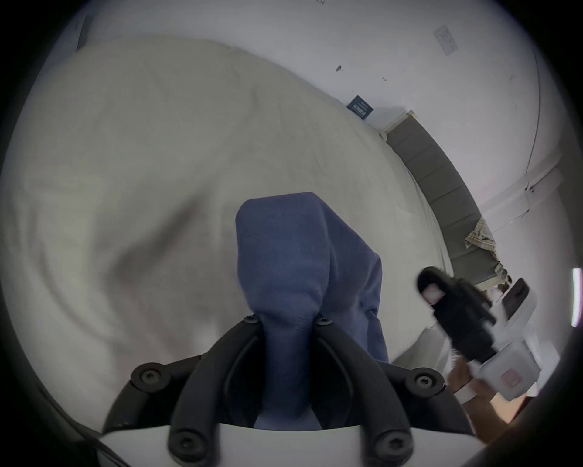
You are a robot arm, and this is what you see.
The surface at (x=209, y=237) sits 14.8 cm from the camera.
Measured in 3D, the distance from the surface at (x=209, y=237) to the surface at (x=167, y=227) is 4.1 cm.
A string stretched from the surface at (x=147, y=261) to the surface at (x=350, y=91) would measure 123.5 cm.
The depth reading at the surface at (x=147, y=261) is 10.7 cm.
